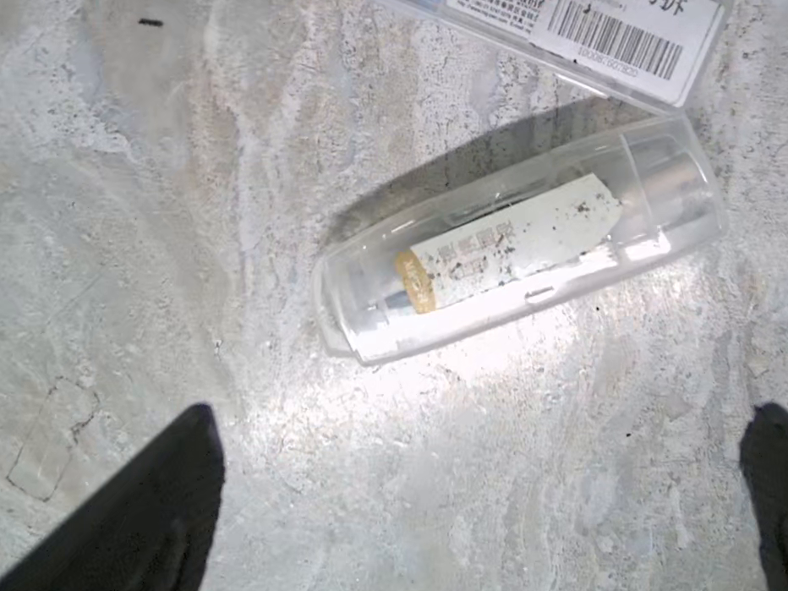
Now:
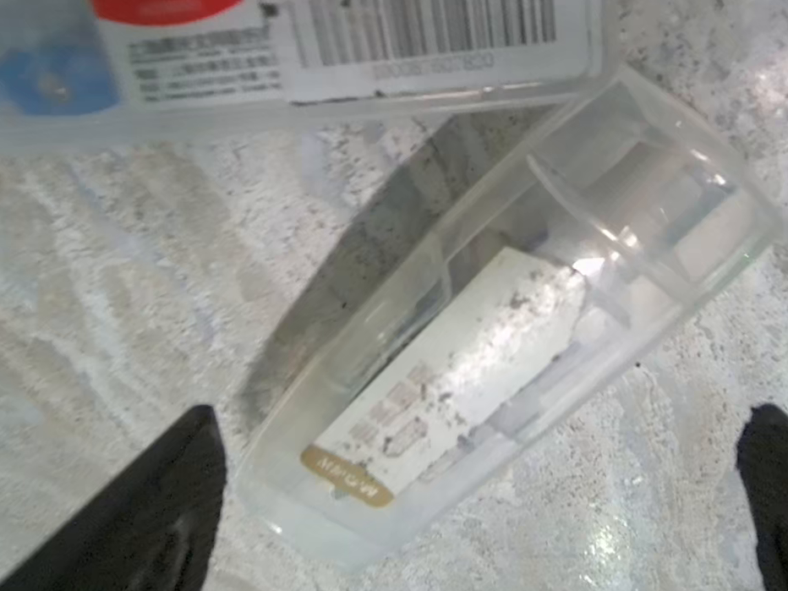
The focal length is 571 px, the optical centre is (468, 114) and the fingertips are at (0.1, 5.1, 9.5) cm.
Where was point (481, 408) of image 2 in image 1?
[525, 267]
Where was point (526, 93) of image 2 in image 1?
[643, 99]
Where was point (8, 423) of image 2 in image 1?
[154, 158]
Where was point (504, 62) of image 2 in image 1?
[641, 78]
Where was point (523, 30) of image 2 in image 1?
[657, 68]
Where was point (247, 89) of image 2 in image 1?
[512, 24]
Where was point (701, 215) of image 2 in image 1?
[689, 210]
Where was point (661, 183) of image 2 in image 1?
[680, 184]
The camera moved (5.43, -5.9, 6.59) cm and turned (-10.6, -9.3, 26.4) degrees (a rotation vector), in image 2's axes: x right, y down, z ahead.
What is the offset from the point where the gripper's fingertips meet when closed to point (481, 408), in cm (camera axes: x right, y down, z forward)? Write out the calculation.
Same point in image 1: (525, 267)
Lens distortion: small
Without the rotation = (525, 267) rotated by (10.6, 9.3, -26.4) degrees = (655, 102)
Shift in y = 102 − 408 = -306 px
Pixels from centre = 102 − 114 = -12 px
Depth = (focal length × move down − pixels from centre × move ahead) ÷ shift = (571 × (-5.9) − (-12) × 6.59) ÷ (-306) = (-3368.9 − (-79.08)) ÷ (-306) = -3289.82 ÷ (-306) = 10.8 cm
Right of the camera ≈ 0.2 cm
Down from the camera ≈ 5.2 cm
Offset = (right, down, depth) − fingertips = (0.2, 5.2, 10.8) − (0.1, 5.1, 9.5) = (0.1, 0.1, 1.3) cm
Is that point where the fingertips would close? maybe
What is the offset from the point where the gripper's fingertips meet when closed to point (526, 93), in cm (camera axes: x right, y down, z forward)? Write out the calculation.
Same point in image 1: (643, 99)
Lens distortion: small
Without the rotation = (643, 99) rotated by (10.6, 9.3, -26.4) degrees = (702, -117)
Shift in y = -117 − 93 = -210 px
Pixels from centre = -117 − 114 = -231 px
Depth = (focal length × move down − pixels from centre × move ahead) ÷ shift = (571 × (-5.9) − (-231) × 6.59) ÷ (-210) = (-3368.9 − (-1522.29)) ÷ (-210) = -1846.61 ÷ (-210) = 8.8 cm
Right of the camera = (x − centre x) × depth ÷ focal length = (526 − 468) × 8.8 ÷ 571 = 0.9 cm
Down from the camera = (y − centre y) × depth ÷ focal length = (93 − 114) × 8.8 ÷ 571 = -0.3 cm
Offset = (right, down, depth) − fingertips = (0.9, -0.3, 8.8) − (0.1, 5.1, 9.5) = (0.8, -5.4, -0.7) cm
Is that point where the fingertips would close? no
